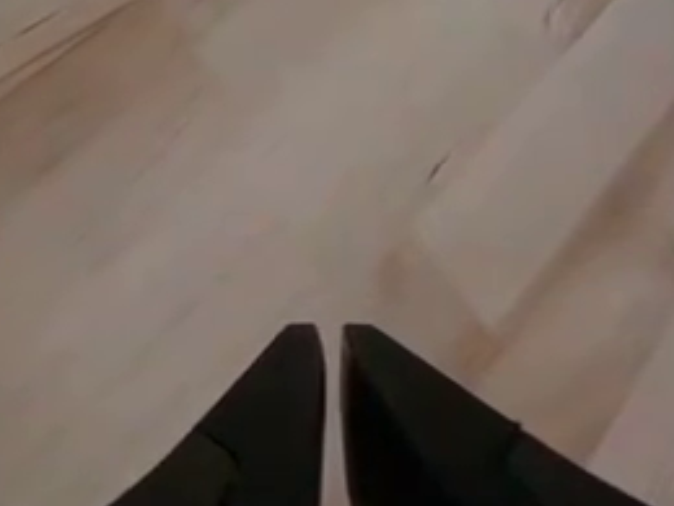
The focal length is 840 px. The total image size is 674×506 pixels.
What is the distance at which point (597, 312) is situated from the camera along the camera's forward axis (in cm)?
27.1

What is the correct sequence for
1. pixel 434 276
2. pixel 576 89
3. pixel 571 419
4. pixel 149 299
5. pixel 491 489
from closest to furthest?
1. pixel 491 489
2. pixel 149 299
3. pixel 434 276
4. pixel 571 419
5. pixel 576 89

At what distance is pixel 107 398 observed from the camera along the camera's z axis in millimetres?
185

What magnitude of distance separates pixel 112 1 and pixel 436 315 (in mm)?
120

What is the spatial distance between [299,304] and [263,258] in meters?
0.015

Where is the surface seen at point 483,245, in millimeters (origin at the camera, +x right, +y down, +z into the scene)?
(42, -2, 250)

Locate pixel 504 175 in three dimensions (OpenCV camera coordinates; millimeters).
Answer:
(50, -24, 259)

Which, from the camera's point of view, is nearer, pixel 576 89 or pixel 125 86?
pixel 125 86

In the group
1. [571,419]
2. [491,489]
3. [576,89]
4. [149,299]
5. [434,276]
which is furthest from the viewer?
[576,89]

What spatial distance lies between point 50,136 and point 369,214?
0.087 meters

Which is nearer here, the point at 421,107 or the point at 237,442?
the point at 237,442

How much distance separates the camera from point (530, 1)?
0.904 feet

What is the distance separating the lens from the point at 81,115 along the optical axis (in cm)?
19.0

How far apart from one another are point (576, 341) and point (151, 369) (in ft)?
0.448

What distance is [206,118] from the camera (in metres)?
0.207

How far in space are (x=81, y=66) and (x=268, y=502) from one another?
154mm

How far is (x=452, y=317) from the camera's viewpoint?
240mm

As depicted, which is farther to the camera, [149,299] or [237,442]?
[149,299]

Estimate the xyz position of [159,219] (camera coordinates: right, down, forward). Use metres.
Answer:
(-0.042, -0.008, 0.197)

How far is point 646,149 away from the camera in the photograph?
295 mm

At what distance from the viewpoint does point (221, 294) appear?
0.203 m

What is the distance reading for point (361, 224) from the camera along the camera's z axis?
228 mm

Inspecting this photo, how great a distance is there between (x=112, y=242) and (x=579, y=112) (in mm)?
164
